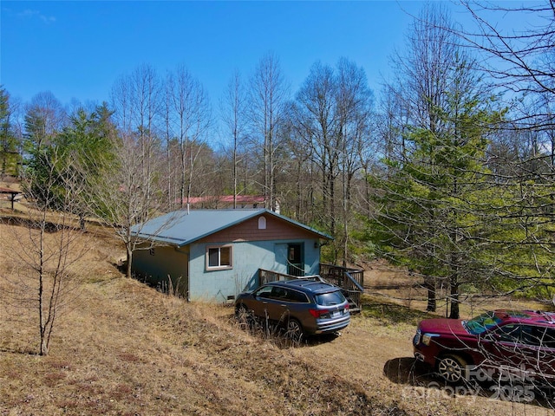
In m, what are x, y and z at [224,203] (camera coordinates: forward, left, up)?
(39.06, 5.95, 0.53)

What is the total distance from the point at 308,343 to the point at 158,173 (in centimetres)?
1403

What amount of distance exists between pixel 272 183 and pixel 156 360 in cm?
2365

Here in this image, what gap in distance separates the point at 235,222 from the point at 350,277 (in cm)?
540

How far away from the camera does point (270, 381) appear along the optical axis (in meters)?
6.97

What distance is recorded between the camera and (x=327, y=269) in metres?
17.5

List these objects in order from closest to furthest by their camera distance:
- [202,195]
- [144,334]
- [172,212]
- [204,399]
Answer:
[204,399] → [144,334] → [172,212] → [202,195]

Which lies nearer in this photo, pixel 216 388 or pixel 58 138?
pixel 216 388

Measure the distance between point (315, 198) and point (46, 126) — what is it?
2896 cm

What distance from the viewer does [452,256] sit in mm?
3609

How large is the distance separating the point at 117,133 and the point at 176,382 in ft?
76.3

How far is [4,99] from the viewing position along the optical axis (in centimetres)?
3488

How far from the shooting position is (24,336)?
7719 millimetres

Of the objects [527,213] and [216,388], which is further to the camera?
[216,388]

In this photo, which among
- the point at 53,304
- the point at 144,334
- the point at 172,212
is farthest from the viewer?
the point at 172,212

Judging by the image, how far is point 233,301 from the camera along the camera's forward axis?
15.5 m

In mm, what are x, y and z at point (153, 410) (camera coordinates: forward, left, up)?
(5352, 1888, -3094)

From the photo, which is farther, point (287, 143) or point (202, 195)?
point (202, 195)

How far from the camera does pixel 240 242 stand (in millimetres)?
15805

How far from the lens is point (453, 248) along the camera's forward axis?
4406 millimetres

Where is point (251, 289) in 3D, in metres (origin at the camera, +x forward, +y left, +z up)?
(15.98, 1.21, -3.74)

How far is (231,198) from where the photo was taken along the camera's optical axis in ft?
129

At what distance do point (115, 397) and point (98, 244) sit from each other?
19580 mm
